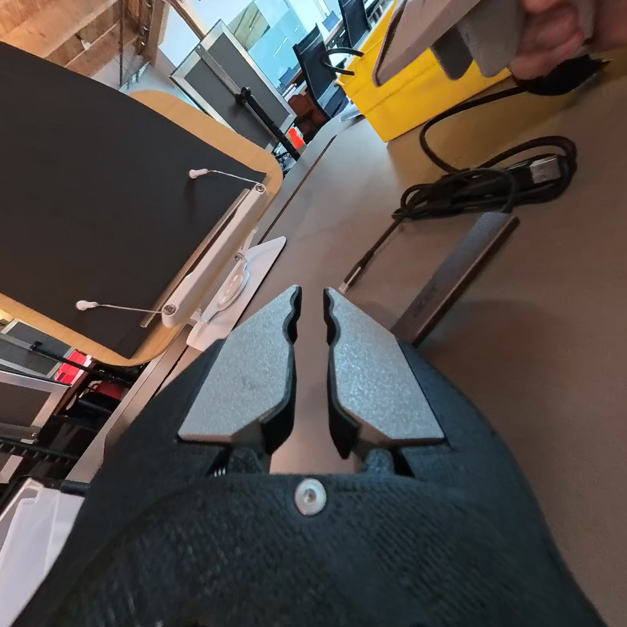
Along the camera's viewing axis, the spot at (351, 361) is 8.6 cm out.
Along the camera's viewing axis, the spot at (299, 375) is 22.9 cm out.
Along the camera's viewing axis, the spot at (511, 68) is 17.7 cm out.
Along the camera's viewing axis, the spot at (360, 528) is 4.6 cm out.
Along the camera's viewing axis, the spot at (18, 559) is 15.6 cm out.
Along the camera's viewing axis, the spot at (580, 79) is 17.4 cm out.
